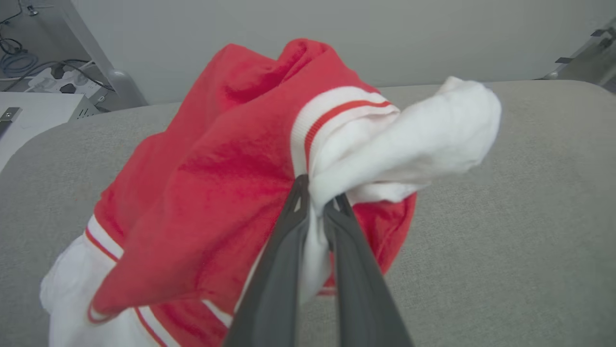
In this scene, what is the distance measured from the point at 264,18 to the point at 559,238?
532mm

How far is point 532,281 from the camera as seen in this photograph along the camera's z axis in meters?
0.223

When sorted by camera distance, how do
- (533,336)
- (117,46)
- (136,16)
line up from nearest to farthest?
1. (533,336)
2. (136,16)
3. (117,46)

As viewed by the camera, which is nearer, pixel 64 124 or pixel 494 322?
pixel 494 322

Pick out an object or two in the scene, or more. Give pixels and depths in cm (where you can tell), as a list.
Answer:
- garment (216, 183)
- metal frame leg (91, 44): 40.7 cm

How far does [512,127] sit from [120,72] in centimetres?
71.4

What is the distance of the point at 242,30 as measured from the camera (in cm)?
43.0

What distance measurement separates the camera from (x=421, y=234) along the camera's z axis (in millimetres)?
233

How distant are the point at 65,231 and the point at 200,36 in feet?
1.235

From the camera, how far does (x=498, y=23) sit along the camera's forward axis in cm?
49.7

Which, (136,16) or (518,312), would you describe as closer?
(518,312)

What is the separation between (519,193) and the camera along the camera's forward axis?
0.902ft

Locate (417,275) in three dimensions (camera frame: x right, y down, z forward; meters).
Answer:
(0.102, 0.101, 0.213)

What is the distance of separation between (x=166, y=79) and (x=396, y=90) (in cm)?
46.9

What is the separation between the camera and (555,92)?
43.2cm

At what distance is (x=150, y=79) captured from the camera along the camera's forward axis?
19.39 inches

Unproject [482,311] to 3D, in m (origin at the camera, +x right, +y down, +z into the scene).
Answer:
(0.160, 0.132, 0.204)

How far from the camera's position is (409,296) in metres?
0.204
